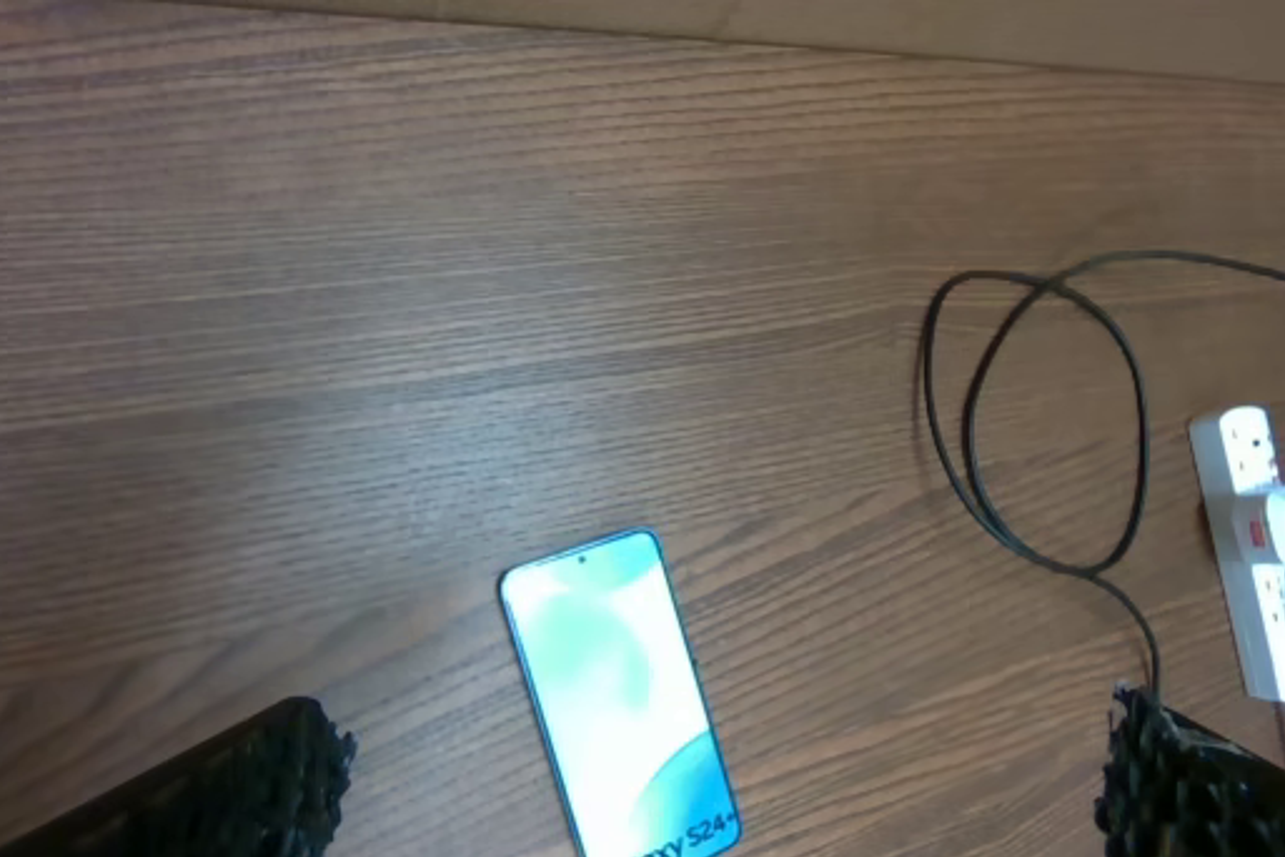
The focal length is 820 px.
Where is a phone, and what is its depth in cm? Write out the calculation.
Pixel: (587, 600)
Opposite edges: (547, 740), (702, 693)
Size in pixels = sqrt((702 - 547)^2 + (740 - 693)^2) = 162 px
Actual size ≈ 7.4 cm
Distance = focal length * actual size / size in pixels = 820 * 7.4 / 162 = 37.5 cm
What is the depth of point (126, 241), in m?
0.311
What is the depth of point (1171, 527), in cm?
56.4
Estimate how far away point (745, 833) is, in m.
0.398
